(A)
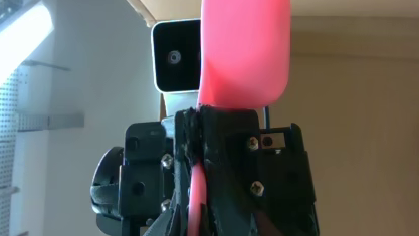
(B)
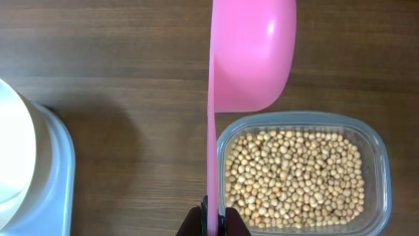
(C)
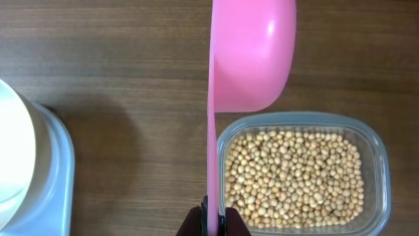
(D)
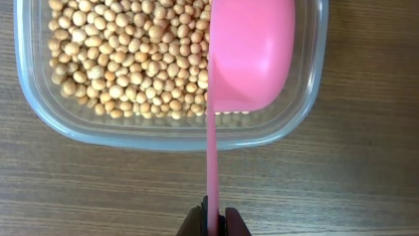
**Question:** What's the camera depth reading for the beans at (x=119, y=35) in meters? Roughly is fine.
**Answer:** ~0.2 metres

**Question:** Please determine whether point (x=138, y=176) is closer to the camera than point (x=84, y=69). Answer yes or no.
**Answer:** No

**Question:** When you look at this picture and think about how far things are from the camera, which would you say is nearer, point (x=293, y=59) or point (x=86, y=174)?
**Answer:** Point (x=293, y=59)

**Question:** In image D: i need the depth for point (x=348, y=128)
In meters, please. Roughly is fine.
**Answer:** ~0.3 metres

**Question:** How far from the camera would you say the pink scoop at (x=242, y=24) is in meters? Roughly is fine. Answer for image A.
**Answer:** ~0.1 metres

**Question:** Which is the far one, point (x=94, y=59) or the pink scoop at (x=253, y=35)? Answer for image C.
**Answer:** Point (x=94, y=59)

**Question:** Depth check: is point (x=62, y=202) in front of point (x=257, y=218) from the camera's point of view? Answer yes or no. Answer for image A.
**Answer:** No

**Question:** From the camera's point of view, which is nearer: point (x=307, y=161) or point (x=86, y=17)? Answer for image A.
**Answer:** Point (x=307, y=161)

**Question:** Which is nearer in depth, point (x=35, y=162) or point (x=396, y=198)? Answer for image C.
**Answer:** Point (x=35, y=162)

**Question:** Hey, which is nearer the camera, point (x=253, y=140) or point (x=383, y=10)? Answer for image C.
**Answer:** Point (x=253, y=140)

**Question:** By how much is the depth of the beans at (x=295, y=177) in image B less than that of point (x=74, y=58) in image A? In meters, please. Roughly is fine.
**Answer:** 2.0 metres

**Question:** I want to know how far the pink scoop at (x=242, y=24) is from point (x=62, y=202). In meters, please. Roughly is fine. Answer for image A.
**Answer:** ~2.5 metres

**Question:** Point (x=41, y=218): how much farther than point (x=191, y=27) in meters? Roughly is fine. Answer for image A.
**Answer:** ~2.1 metres

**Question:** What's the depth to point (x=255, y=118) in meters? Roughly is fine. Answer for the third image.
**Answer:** ~0.3 metres

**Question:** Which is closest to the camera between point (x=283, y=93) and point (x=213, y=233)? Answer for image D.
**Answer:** Point (x=213, y=233)

